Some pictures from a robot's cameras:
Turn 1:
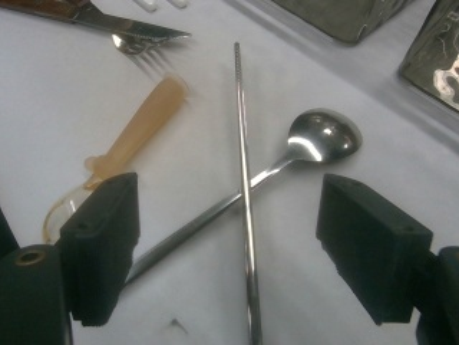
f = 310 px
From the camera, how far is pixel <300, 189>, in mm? 177 mm
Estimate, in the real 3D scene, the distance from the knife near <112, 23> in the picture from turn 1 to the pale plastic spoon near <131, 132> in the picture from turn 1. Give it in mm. 116 mm
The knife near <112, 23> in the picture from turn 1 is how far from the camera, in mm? 239 mm
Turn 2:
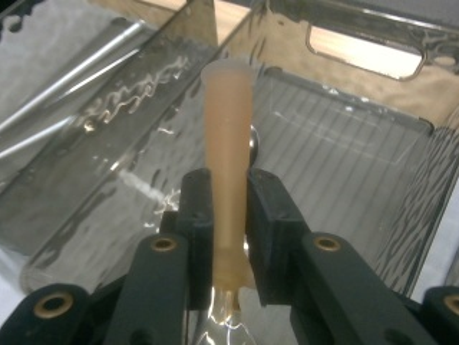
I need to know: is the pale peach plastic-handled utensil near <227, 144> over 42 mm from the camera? Yes
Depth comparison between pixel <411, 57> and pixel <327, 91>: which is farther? Pixel <327, 91>
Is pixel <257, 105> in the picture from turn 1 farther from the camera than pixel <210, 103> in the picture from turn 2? Yes
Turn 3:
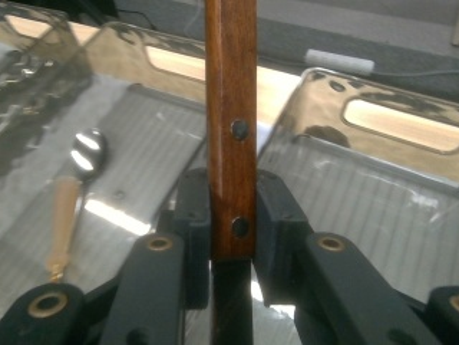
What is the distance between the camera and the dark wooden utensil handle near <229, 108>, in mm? 84 mm
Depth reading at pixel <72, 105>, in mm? 280 mm
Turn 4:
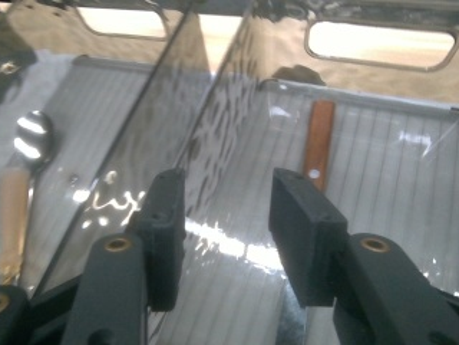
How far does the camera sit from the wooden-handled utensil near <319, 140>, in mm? 217 mm
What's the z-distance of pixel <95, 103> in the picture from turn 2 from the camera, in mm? 203 mm
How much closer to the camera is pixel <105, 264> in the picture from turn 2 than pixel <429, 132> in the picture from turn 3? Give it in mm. 32 mm
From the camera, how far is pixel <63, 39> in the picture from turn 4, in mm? 284 mm
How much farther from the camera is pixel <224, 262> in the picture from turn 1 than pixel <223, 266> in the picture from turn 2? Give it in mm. 73 mm
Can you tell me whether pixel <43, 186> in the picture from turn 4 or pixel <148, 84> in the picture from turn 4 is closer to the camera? Pixel <148, 84> in the picture from turn 4
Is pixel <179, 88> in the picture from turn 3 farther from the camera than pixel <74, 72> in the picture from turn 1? Yes
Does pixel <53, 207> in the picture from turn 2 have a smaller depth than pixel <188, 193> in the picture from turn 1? No
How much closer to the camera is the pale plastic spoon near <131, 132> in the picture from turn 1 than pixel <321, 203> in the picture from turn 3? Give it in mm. 81 mm
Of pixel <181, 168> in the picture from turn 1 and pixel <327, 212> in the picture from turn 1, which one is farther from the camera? Pixel <181, 168> in the picture from turn 1
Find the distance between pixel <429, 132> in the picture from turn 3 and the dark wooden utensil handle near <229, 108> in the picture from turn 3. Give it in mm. 215 mm
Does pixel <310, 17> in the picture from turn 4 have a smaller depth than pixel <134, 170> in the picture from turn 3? Yes
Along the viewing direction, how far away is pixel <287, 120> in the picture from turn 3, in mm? 242 mm
